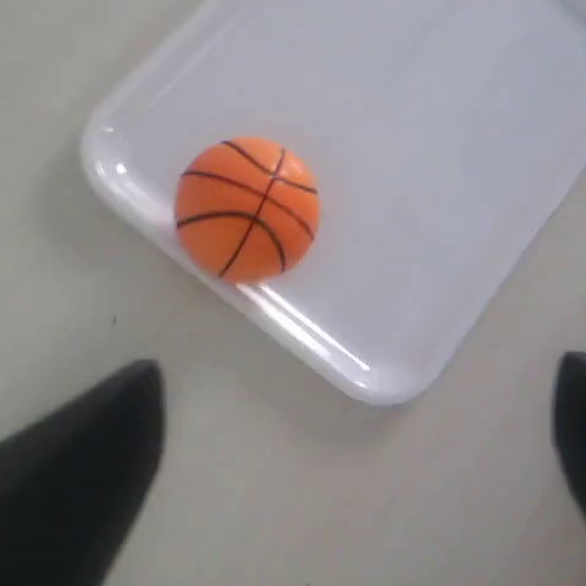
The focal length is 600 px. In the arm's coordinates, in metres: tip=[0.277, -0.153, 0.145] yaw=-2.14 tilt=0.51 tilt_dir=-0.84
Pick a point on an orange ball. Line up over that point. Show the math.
Orange ball: pixel (247, 209)
Spot straight below the gripper: (311, 379)
Error right in the picture ≈ -0.030 m
Error up in the picture ≈ 0.069 m
Picture right, in the arm's axes = (cos(yaw), sin(yaw)) = (cos(-2.14), sin(-2.14)) = (-0.539, -0.842)
Picture up, in the arm's axes = (-sin(yaw), cos(yaw)) = (0.842, -0.539)
Move = error right · picture right + error up · picture up = -0.030 · (-0.539, -0.842) + 0.069 · (0.842, -0.539) = (0.074, -0.012) m
Target = tip + move = (0.277, -0.153) + (0.074, -0.012) = (0.351, -0.165) m
Distance to move = √(0.074² + (-0.012)²) = 0.075 m
Lined up already (within 0.02 m)? 0.075 ≥ 0.02, so no
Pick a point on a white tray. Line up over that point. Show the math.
White tray: pixel (485, 147)
Spot straight below the gripper: (311, 379)
Error right in the picture ≈ 0.087 m
Error up in the picture ≈ 0.117 m
Picture right, in the arm's axes = (cos(yaw), sin(yaw)) = (cos(-2.14), sin(-2.14)) = (-0.539, -0.842)
Picture up, in the arm's axes = (-sin(yaw), cos(yaw)) = (0.842, -0.539)
Move = error right · picture right + error up · picture up = 0.087 · (-0.539, -0.842) + 0.117 · (0.842, -0.539) = (0.052, -0.136) m
Target = tip + move = (0.277, -0.153) + (0.052, -0.136) = (0.329, -0.289) m
Distance to move = √(0.052² + (-0.136)²) = 0.146 m
Lined up already (within 0.02 m)? 0.146 ≥ 0.02, so no
